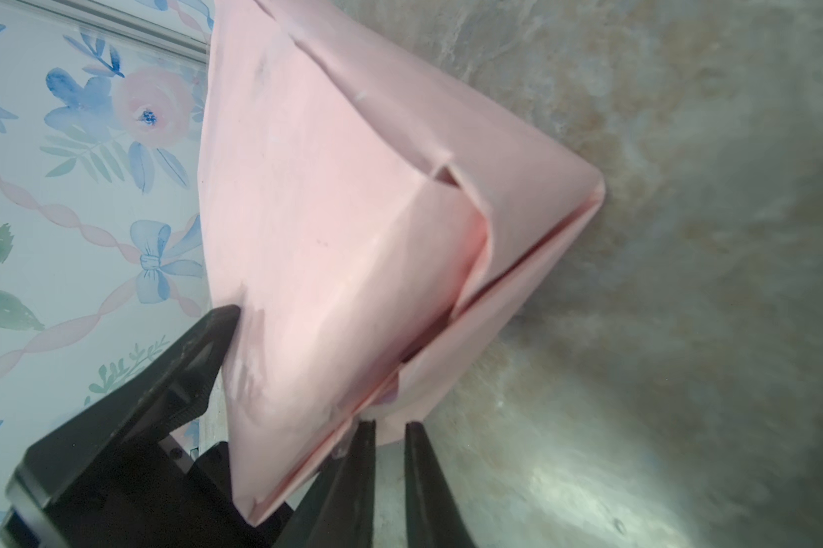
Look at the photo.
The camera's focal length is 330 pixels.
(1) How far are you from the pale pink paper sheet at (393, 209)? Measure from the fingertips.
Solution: Approx. 67 mm
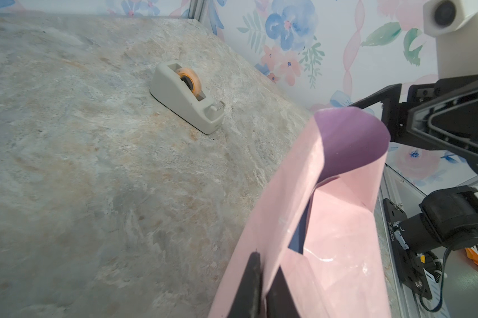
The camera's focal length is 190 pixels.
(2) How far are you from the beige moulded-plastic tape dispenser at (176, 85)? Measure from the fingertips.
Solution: Approx. 278 mm
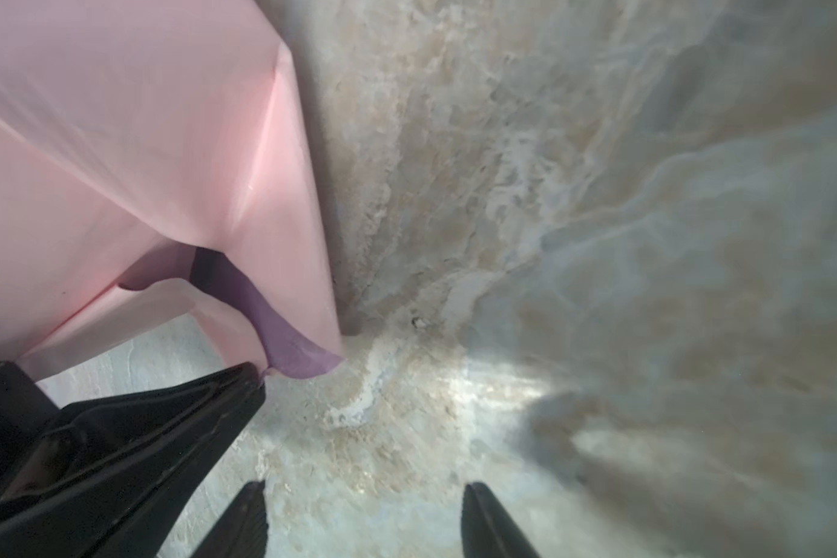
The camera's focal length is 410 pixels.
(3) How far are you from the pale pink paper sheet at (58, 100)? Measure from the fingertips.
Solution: Approx. 102 mm
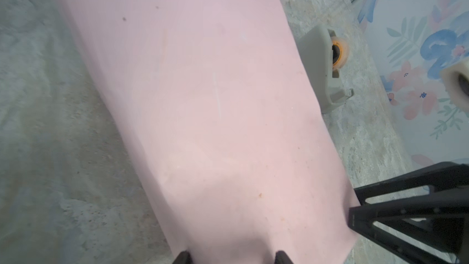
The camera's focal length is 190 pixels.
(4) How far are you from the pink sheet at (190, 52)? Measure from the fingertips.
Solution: Approx. 103 mm
